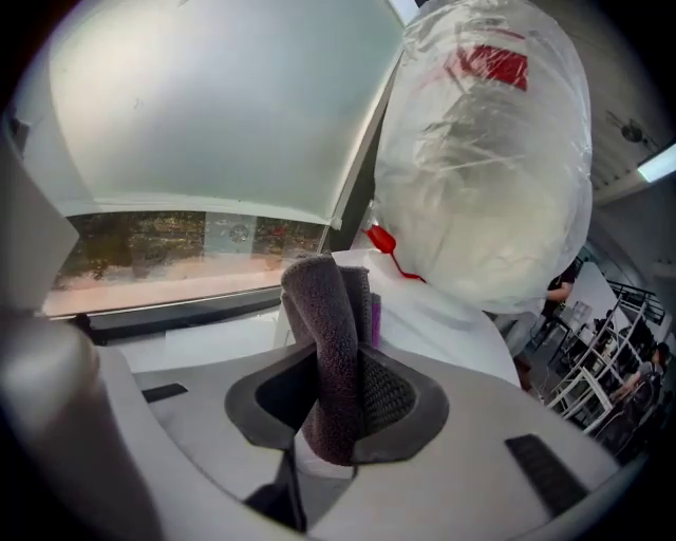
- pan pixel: Not in frame
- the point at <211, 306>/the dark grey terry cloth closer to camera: dark grey terry cloth
